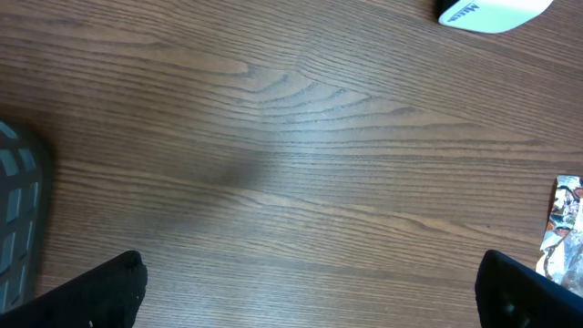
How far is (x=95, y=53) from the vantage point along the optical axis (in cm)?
26.0

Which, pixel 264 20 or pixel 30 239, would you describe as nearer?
pixel 30 239

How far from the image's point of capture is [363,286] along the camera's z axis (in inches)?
13.57

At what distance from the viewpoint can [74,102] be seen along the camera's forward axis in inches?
10.32

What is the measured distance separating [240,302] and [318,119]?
8.34 inches

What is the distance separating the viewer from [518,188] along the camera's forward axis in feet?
1.21

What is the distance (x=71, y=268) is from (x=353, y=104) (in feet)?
1.06

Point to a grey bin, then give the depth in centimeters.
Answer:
(18, 219), 20.5 centimeters

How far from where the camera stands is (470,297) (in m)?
0.38

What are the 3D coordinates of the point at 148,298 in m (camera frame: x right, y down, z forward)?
(-0.147, 0.136, 0.299)

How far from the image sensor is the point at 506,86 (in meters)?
0.34

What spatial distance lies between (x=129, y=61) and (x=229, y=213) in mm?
170

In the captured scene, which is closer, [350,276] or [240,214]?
[240,214]

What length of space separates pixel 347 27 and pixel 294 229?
8.51 inches

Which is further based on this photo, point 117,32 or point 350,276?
point 350,276

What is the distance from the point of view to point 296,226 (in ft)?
1.04

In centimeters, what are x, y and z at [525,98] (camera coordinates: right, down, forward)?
(27.9, -8.0, 35.2)

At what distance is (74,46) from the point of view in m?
0.26
